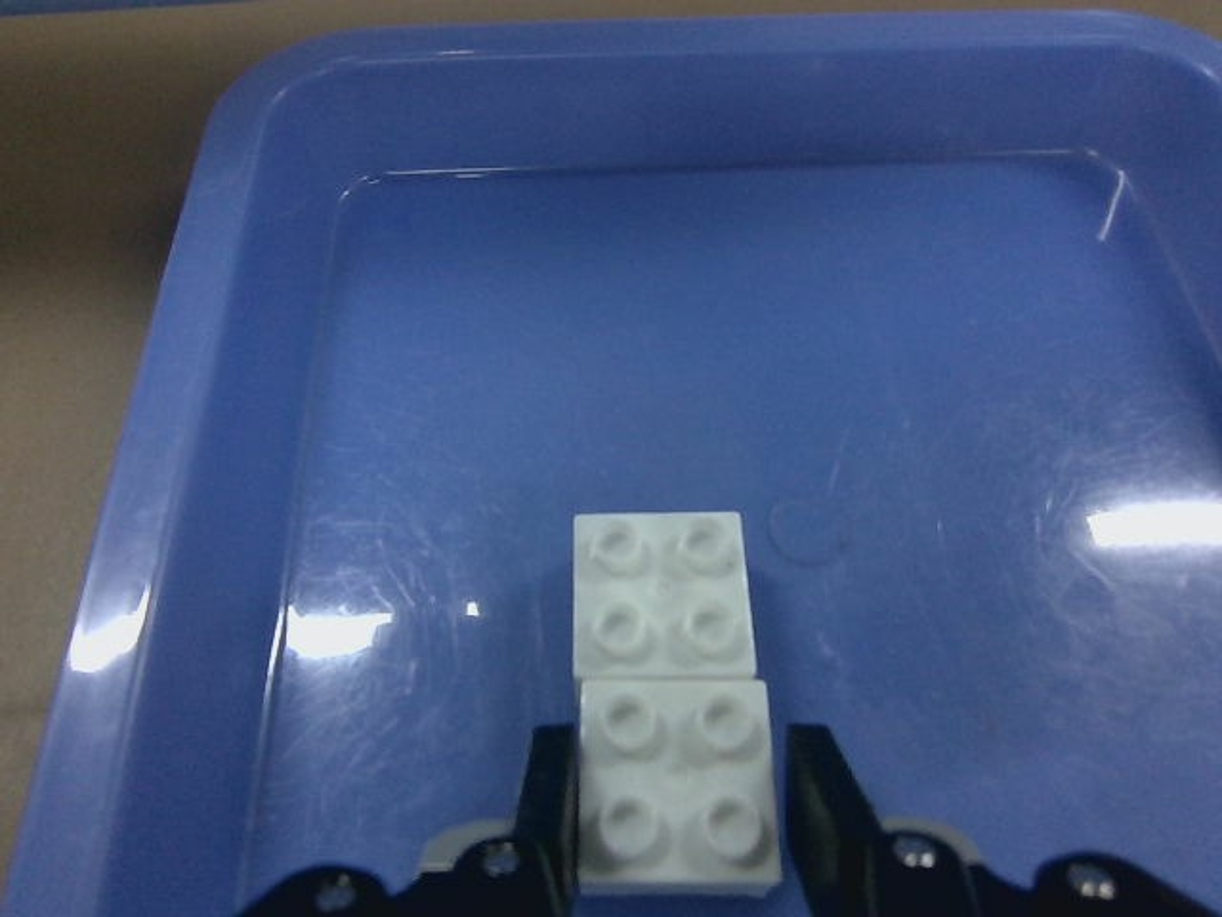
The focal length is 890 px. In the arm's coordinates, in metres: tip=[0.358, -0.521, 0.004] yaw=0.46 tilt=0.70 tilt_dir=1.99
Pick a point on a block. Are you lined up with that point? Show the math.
Block: at (676, 803)
Going straight down, the gripper lands at: (680, 778)
Offset right in the image ≈ -0.003 m
Offset up in the image ≈ -0.008 m
Image right, in the arm's axes = (cos(yaw), sin(yaw)) = (cos(0.46), sin(0.46)) = (0.896, 0.444)
Image up, in the arm's axes = (-sin(yaw), cos(yaw)) = (-0.444, 0.896)
Move = offset right · image right + offset up · image up = -0.003 · (0.896, 0.444) + (-0.008) · (-0.444, 0.896) = (0.001, -0.009) m
Target = tip + move = (0.358, -0.521) + (0.001, -0.009) = (0.359, -0.530) m
Distance to move = √(0.001² + (-0.009)²) = 0.009 m
Lined up (within 0.02 m)? 0.009 < 0.02, so yes
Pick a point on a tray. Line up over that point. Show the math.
Tray: at (860, 281)
Going straight down, the gripper lands at: (680, 778)
Offset right in the image ≈ 0.052 m
Offset up in the image ≈ 0.121 m
Image right, in the arm's axes = (cos(yaw), sin(yaw)) = (cos(0.46), sin(0.46)) = (0.896, 0.444)
Image up, in the arm's axes = (-sin(yaw), cos(yaw)) = (-0.444, 0.896)
Move = offset right · image right + offset up · image up = 0.052 · (0.896, 0.444) + 0.121 · (-0.444, 0.896) = (-0.007, 0.132) m
Target = tip + move = (0.358, -0.521) + (-0.007, 0.132) = (0.351, -0.389) m
Distance to move = √((-0.007)² + 0.132²) = 0.132 m
Lined up to begin with (within 0.02 m)? 0.132 ≥ 0.02, so no
